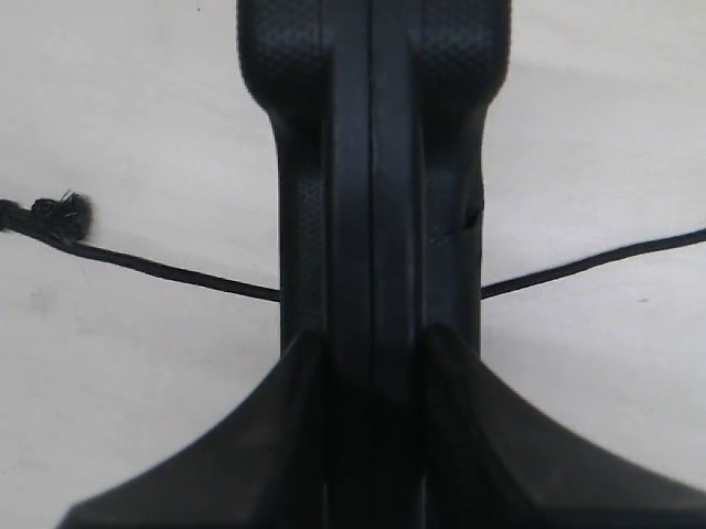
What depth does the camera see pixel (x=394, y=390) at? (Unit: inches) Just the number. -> 4.3
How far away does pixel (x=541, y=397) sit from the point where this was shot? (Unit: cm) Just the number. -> 30.5
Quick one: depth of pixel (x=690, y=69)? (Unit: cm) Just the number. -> 29.2
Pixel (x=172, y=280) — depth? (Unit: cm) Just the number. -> 32.8
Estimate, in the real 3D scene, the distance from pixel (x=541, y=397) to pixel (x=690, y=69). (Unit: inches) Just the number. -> 7.6
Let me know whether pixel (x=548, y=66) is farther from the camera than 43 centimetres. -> No
